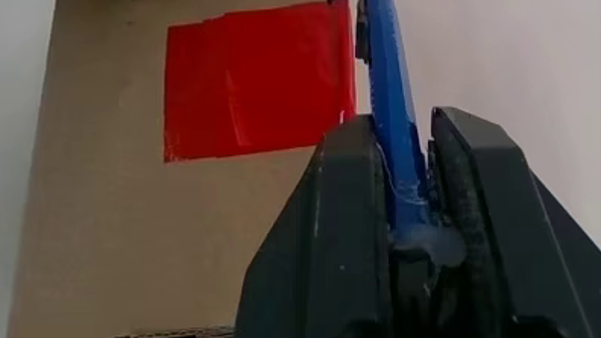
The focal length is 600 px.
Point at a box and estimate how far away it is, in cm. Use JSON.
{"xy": [193, 90], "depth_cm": 15.7}
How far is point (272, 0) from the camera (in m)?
0.166
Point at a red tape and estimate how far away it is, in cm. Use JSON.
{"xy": [257, 81], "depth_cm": 15.7}
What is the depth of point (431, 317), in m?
0.065
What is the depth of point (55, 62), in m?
0.164
